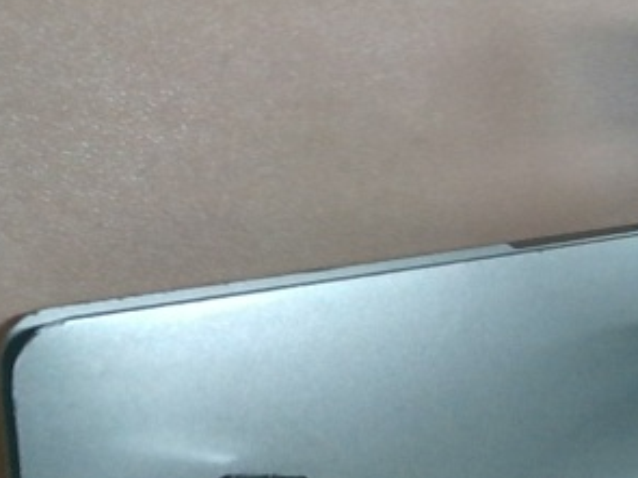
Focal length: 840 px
Tell me which of the surface at (277, 414) and the surface at (543, 373) sits nearer to the lens.
the surface at (277, 414)
Camera distance of the surface at (20, 89), in millimetres?
165 millimeters
The lid @ (535, 394) is how far from the camera, in millimetres?
223 millimeters
From where the camera stands, is the surface at (589, 375) or the surface at (22, 191) closer?
the surface at (22, 191)
What's the distance from my viewpoint to the surface at (455, 91), in millimetres?
218 millimeters
Give me the depth of the surface at (517, 316). (Unit: millimetres)
220 millimeters
Taking depth into account, what's the distance between the surface at (22, 191) and the lid @ (535, 394), in millimetres?
139 millimeters
